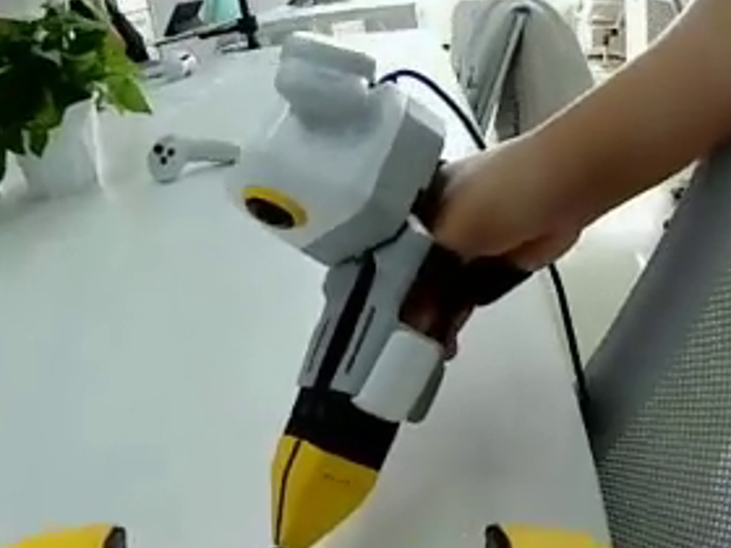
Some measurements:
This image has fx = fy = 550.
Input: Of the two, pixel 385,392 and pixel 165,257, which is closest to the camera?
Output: pixel 385,392
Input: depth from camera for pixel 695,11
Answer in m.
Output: 0.208m
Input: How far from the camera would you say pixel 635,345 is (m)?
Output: 0.278m
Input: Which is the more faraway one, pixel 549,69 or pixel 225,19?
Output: pixel 225,19
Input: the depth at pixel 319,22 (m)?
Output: 3.396m
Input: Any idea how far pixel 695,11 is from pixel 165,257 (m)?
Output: 0.477m
